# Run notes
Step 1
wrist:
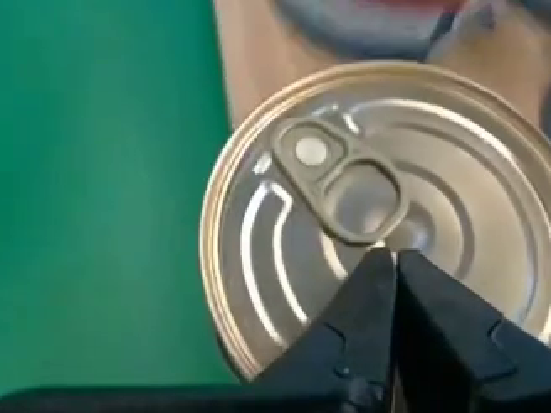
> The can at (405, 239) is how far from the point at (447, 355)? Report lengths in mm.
47
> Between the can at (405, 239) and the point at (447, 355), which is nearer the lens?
point at (447, 355)
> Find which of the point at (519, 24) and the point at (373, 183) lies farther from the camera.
point at (519, 24)
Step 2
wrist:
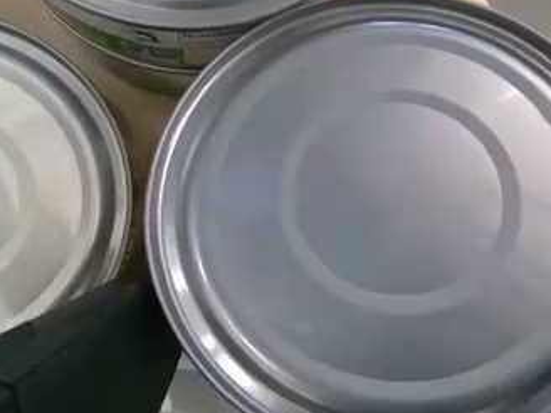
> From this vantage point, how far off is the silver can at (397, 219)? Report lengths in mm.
94
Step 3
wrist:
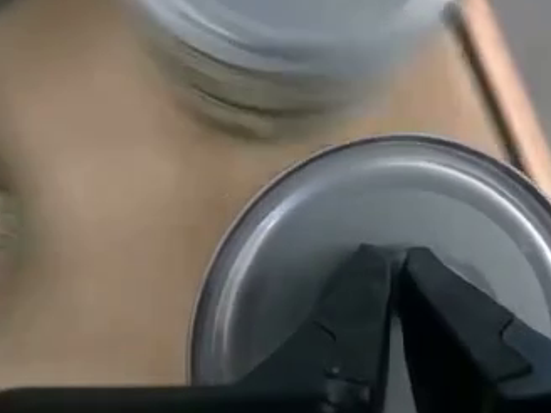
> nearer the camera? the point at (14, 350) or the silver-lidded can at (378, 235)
silver-lidded can at (378, 235)
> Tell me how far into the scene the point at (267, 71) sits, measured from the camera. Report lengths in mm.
107
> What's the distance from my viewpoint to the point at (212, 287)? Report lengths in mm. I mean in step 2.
94
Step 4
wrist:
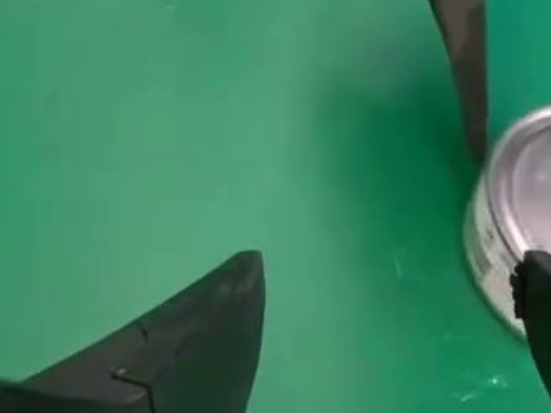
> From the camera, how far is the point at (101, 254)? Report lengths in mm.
179
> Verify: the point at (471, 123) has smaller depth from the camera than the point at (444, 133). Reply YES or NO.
YES
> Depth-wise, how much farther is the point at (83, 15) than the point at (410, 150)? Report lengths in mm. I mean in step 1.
108
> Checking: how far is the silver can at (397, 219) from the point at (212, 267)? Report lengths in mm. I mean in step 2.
33
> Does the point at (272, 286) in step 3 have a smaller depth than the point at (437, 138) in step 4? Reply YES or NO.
YES
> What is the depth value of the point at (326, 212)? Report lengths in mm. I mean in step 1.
108
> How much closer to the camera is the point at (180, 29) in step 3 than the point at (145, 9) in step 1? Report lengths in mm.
128
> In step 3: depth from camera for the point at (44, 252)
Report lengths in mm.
158
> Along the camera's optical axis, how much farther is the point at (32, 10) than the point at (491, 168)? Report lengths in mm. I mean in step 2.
69
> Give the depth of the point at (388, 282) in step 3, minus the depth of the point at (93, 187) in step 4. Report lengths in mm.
-103
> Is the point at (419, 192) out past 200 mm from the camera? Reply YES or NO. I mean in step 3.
NO
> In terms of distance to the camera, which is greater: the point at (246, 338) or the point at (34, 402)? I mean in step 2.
point at (246, 338)
